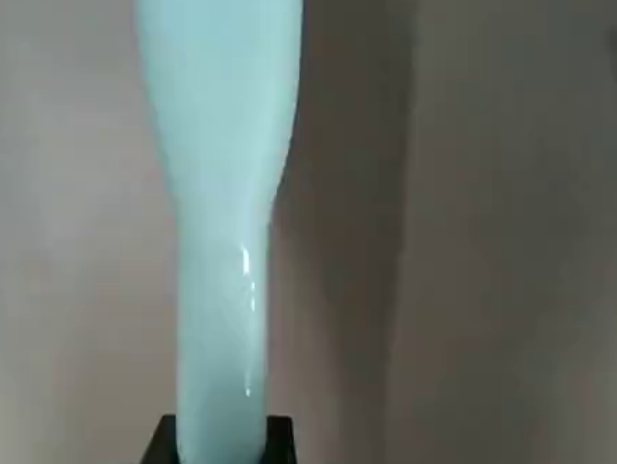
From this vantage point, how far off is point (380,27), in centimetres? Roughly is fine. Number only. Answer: 23
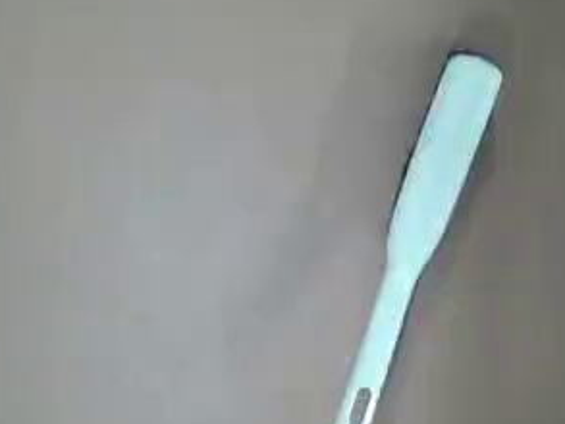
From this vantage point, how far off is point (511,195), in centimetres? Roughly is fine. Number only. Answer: 55
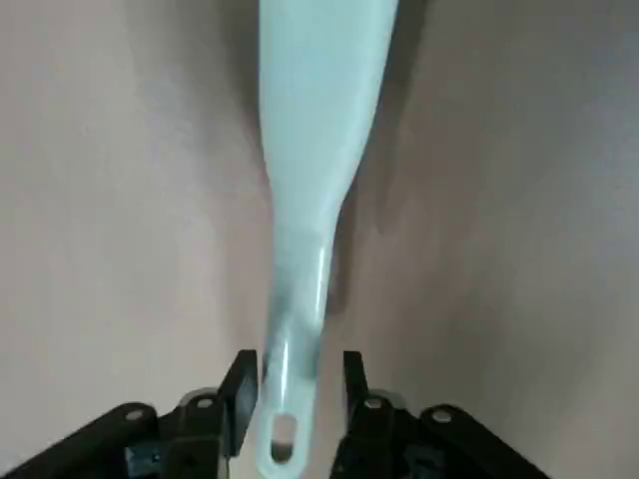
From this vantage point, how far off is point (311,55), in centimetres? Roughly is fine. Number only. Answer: 11
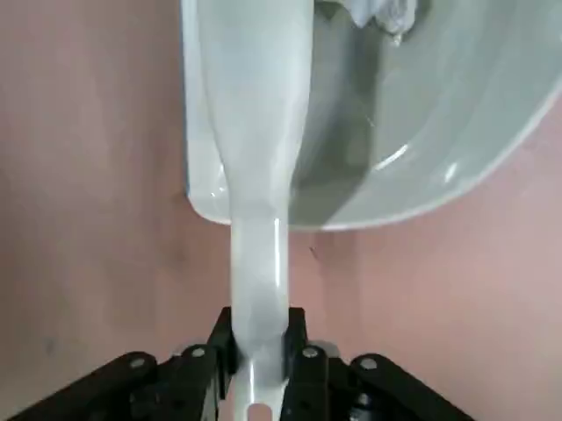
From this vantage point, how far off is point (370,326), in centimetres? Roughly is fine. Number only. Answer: 26
